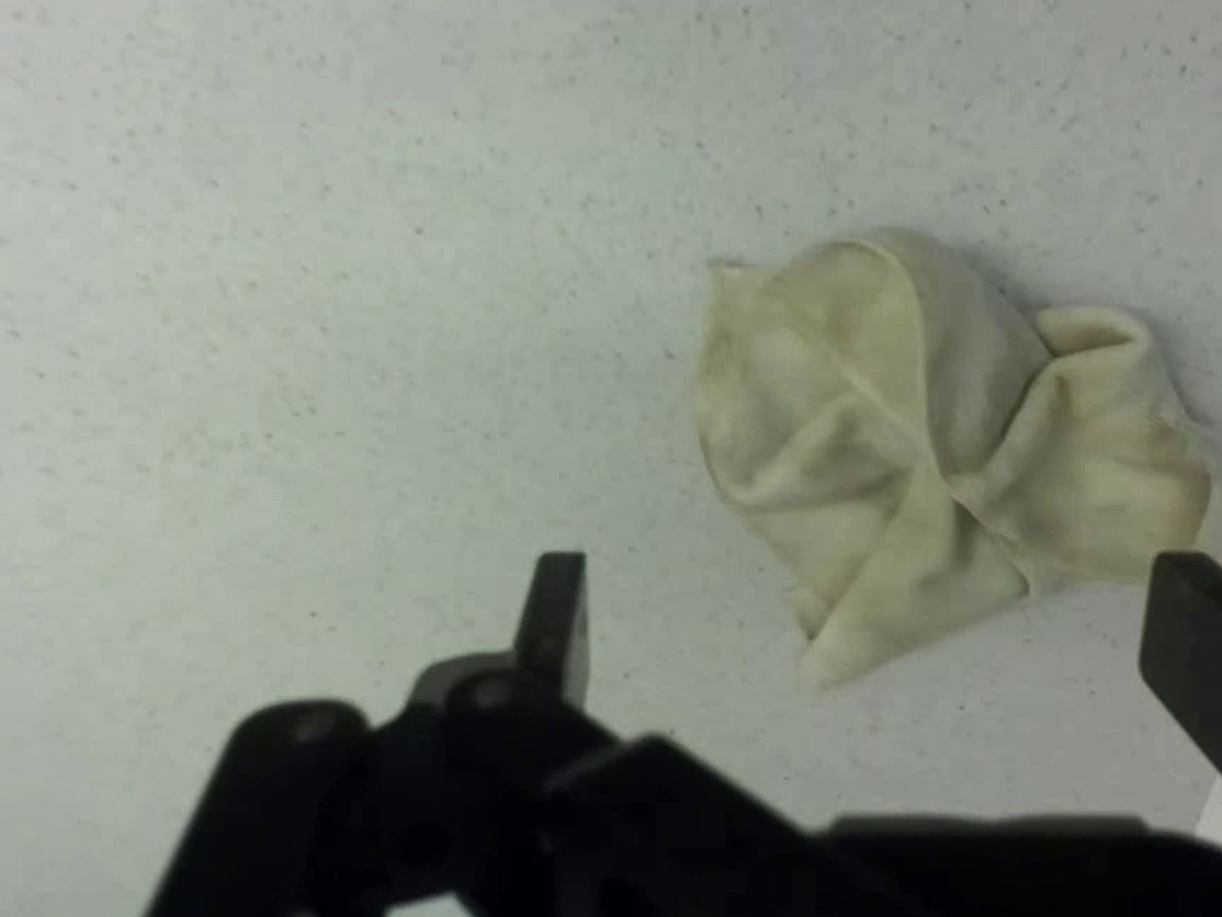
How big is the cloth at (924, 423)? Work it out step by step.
Real span ≈ 15.4 cm
Edges: (720, 492), (1156, 346)
Span in pixels = √((1156 − 720)² + (492 − 346)²) = 460 px
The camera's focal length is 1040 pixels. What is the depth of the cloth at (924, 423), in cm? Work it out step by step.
Distance from the camera = focal length × real span / span in pixels = 1040 × 15.4 / 460 = 34.8 cm
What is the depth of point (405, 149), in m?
0.353
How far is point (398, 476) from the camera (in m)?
0.405
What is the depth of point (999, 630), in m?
0.420
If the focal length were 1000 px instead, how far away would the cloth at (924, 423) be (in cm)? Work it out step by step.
Distance from the camera = focal length × real span / span in pixels = 1000 × 15.4 / 460 = 33.5 cm
